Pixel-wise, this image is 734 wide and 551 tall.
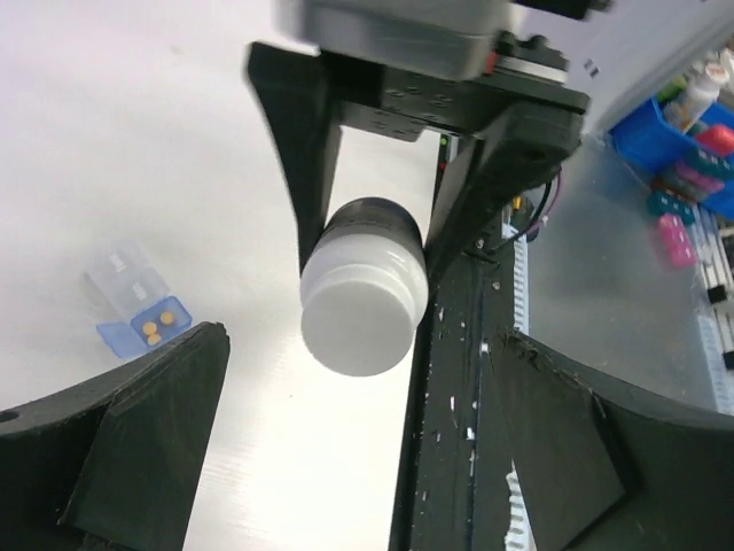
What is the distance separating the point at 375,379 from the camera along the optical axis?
42.4cm

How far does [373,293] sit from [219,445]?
10.26 inches

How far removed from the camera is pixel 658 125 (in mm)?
733

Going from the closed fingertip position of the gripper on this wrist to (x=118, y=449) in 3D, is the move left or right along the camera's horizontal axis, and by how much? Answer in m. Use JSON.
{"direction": "left", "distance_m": 0.043}

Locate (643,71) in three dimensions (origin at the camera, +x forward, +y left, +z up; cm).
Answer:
(68.3, -42.3, 31.6)

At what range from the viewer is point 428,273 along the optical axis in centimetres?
20.4

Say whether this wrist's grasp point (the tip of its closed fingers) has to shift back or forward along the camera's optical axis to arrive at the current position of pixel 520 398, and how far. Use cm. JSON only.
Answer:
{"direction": "back", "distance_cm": 2.8}

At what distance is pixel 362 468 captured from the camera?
0.385 m

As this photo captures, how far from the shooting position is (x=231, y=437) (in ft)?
1.150

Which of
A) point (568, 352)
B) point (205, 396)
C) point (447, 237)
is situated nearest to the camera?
point (205, 396)

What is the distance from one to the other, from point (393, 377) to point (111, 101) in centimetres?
37.5

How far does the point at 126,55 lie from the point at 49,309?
10.78 inches

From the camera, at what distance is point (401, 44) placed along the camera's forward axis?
0.265ft

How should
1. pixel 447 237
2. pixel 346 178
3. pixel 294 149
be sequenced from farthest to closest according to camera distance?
pixel 346 178, pixel 447 237, pixel 294 149

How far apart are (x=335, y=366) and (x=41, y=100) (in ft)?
1.340

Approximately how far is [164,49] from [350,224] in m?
0.421

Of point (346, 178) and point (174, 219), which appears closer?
point (174, 219)

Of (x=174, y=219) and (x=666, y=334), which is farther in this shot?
(x=666, y=334)

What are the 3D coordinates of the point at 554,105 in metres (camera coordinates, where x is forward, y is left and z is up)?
(0.127, -0.053, 0.049)

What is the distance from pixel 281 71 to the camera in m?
0.126

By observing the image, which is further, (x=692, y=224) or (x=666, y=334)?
(x=692, y=224)

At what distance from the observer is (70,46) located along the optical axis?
0.427 m

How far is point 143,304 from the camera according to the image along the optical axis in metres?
0.343

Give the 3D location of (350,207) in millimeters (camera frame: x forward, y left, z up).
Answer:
(202, 8, 32)

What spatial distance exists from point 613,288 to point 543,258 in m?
0.128

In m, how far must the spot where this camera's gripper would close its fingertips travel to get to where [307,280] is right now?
0.032

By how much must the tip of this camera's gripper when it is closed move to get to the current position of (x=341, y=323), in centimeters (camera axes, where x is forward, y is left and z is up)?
(0.3, 0.6, 0.3)
